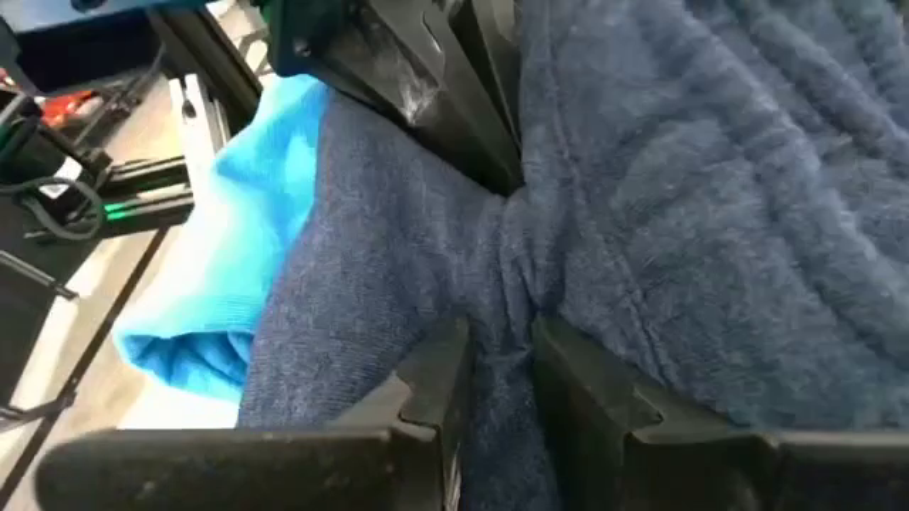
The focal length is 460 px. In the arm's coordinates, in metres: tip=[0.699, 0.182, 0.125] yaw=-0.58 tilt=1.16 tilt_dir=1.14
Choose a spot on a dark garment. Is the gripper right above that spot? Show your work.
Dark garment: pixel (500, 304)
Spot straight below the gripper: (499, 335)
Error right in the image ≈ 0.003 m
Error up in the image ≈ 0.001 m
Image right, in the arm's axes = (cos(yaw), sin(yaw)) = (cos(-0.58), sin(-0.58)) = (0.836, -0.548)
Image up, in the arm's axes = (-sin(yaw), cos(yaw)) = (0.548, 0.836)
Move = error right × image right + error up × image up = 0.003 × (0.836, -0.548) + 0.001 × (0.548, 0.836) = (0.003, -0.001) m
Target = tip + move = (0.699, 0.182) + (0.003, -0.001) = (0.702, 0.181) m
Distance to move = √(0.003² + (-0.001)²) = 0.003 m
Lined up (within 0.02 m)? 0.003 < 0.02, so yes
